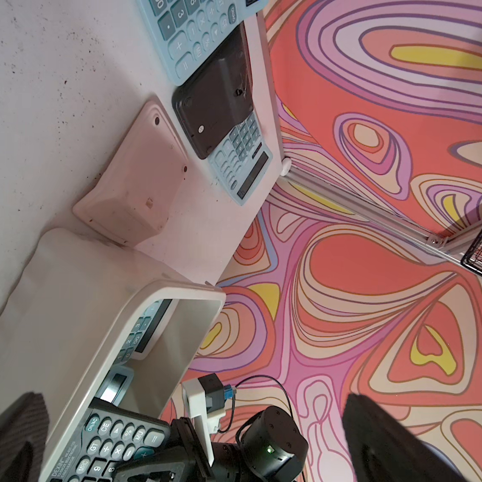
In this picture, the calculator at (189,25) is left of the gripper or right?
Left
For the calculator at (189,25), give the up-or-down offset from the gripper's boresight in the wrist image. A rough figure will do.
15 centimetres up
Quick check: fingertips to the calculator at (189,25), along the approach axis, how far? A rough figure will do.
28 centimetres
